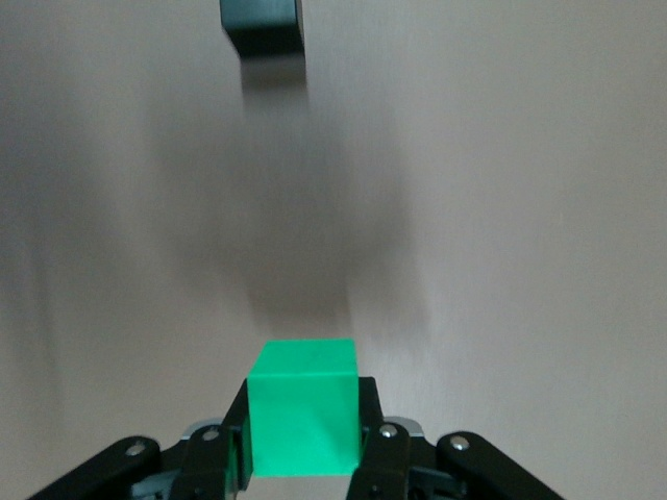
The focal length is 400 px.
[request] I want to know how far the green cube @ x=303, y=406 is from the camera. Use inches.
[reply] Approximately 5.0in.
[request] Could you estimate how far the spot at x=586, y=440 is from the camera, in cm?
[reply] Approximately 20.5cm.
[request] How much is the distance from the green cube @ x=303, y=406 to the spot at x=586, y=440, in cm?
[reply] Approximately 16.7cm.
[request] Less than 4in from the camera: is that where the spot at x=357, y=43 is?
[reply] No.
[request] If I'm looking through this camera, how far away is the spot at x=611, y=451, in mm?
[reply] Approximately 204mm.
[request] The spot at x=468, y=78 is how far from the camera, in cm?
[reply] Approximately 20.5cm.
